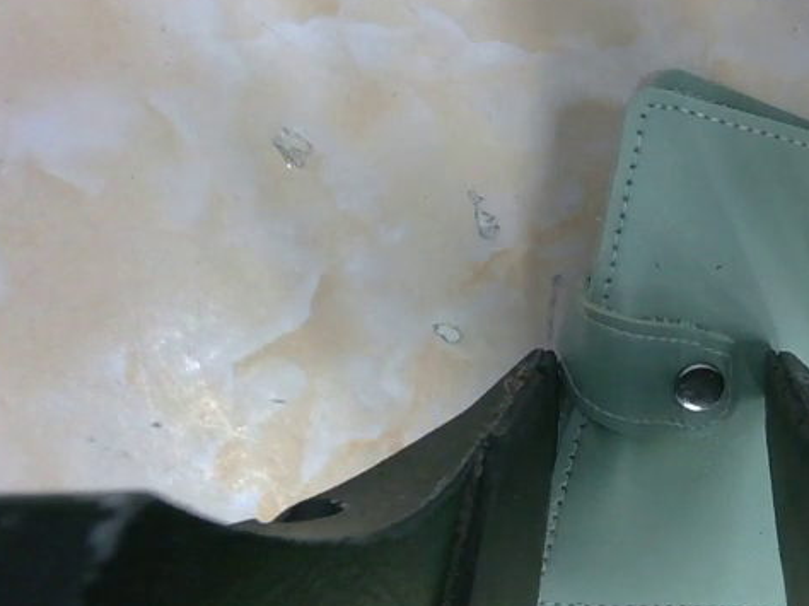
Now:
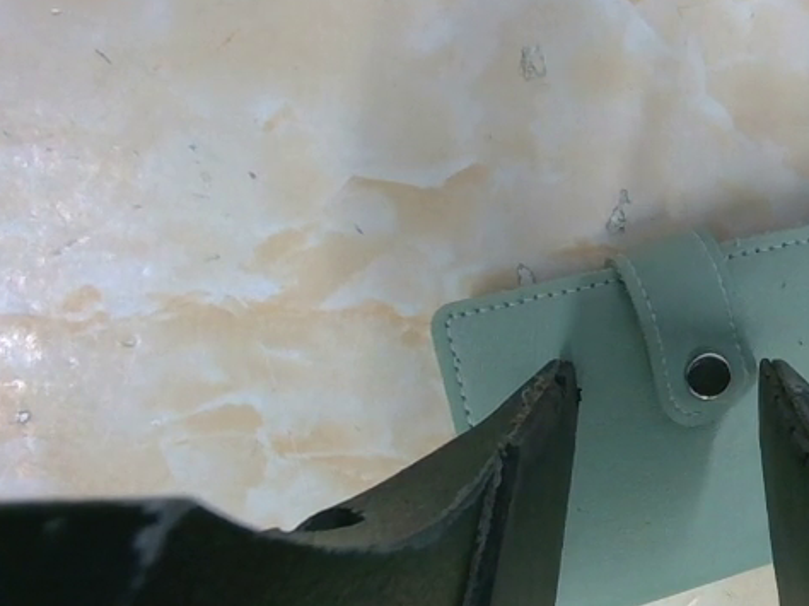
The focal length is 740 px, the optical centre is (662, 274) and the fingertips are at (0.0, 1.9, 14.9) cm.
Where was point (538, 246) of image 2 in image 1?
[439, 296]
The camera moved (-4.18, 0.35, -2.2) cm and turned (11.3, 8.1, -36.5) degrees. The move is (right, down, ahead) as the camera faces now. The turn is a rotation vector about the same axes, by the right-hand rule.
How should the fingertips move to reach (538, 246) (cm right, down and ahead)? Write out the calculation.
Same point in image 1: (439, 296)
Lens distortion: small
With the camera's turn undone = (439, 296) rotated by (-11.3, -8.1, 36.5) degrees = (311, 259)
Disparity in x = 311 - 538 = -227 px
Pixels from centre = 311 - 662 = -351 px
Depth = (focal length * move right - pixels from centre * move ahead) / disparity = (740 * (-4.18) - (-351) * (-2.2)) / (-227) = (-3093.2 - 772.2) / (-227) = -3865.4 / (-227) = 17.0 cm
Right of the camera = (x - centre x) * depth / focal length = (538 - 662) * 17.0 / 740 = -2.8 cm
Down from the camera = (y - centre y) * depth / focal length = (246 - 274) * 17.0 / 740 = -0.6 cm
Offset = (right, down, depth) - fingertips = (-2.8, -0.6, 17.0) - (0.0, 1.9, 14.9) = (-2.8, -2.5, 2.1) cm
Is that point where the fingertips would close? no
